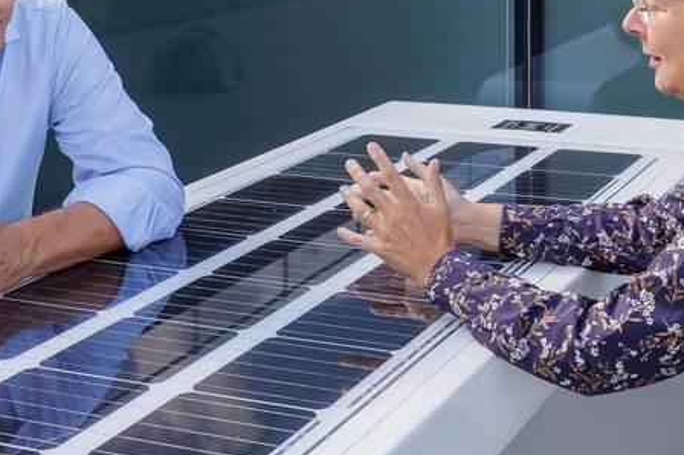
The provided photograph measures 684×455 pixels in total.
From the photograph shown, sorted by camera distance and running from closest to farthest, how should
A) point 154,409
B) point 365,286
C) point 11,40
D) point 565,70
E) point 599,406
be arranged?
1. point 154,409
2. point 365,286
3. point 11,40
4. point 599,406
5. point 565,70

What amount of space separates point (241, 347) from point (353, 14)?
4.31 metres

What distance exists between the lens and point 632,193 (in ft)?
9.66

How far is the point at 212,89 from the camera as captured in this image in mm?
6542

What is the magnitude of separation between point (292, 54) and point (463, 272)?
424cm

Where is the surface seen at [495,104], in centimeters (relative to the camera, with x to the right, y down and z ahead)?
(57, -46, 633)

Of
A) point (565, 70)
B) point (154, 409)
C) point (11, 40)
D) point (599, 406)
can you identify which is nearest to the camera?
point (154, 409)

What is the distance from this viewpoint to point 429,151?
11.0 ft

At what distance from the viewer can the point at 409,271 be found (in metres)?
2.37

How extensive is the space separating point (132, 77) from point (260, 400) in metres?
4.85

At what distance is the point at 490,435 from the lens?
2043 millimetres

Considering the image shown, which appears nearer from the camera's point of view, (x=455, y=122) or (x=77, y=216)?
(x=77, y=216)

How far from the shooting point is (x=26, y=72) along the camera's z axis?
2884 mm

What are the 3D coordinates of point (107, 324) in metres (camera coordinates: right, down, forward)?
(-0.30, 0.13, 2.20)

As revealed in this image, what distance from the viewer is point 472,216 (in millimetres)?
2617

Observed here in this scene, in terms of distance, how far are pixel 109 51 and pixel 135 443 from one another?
5.00m

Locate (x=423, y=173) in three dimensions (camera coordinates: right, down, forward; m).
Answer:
(0.12, -0.08, 2.55)

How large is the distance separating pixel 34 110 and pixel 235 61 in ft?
11.9

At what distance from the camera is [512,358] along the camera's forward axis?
2096mm

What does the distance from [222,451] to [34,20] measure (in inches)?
54.3

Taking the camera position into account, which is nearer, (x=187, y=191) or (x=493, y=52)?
(x=187, y=191)

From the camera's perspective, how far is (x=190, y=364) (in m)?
2.02

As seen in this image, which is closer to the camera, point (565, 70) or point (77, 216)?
point (77, 216)
